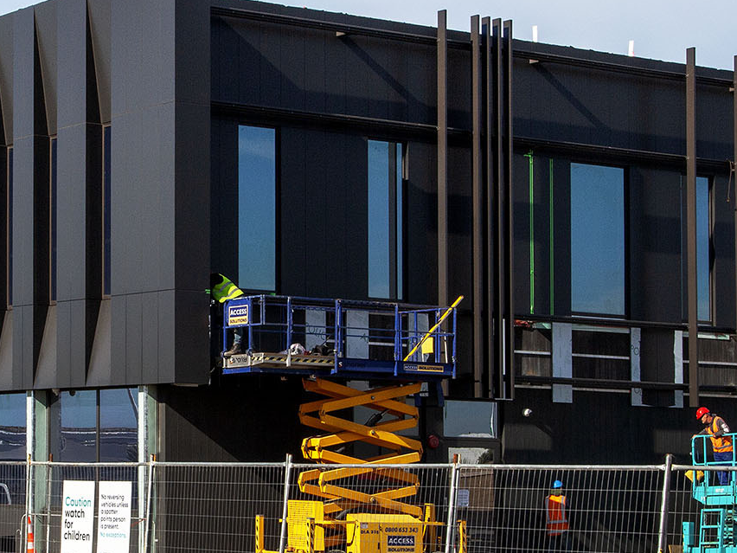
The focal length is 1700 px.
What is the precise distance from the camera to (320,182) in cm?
3476

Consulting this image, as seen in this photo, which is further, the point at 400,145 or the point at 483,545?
the point at 400,145

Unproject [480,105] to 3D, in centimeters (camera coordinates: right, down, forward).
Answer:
(230, -359, 3632)

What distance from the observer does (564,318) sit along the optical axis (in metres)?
37.8

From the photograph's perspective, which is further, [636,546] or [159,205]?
[159,205]

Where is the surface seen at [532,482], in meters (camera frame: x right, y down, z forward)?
(1.84, 2.35, 19.72)

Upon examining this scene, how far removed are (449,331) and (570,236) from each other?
4941 mm

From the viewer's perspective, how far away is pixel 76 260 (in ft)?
112

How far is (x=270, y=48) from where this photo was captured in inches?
1340

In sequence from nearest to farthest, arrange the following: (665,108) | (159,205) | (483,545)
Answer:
(483,545)
(159,205)
(665,108)

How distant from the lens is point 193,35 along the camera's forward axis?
32487mm

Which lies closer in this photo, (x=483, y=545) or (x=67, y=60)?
(x=483, y=545)

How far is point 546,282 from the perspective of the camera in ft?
124

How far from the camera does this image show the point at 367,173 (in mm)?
35654

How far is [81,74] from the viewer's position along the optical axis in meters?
34.1

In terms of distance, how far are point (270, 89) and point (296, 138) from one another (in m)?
1.20

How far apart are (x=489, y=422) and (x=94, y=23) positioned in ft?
39.0

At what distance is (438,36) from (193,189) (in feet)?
23.0

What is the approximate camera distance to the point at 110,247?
3362 centimetres

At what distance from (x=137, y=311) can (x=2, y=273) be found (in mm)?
5625

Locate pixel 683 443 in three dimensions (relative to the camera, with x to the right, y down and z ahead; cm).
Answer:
(706, 379, 3974)

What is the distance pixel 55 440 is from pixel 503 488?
62.9ft

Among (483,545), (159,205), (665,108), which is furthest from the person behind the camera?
(665,108)
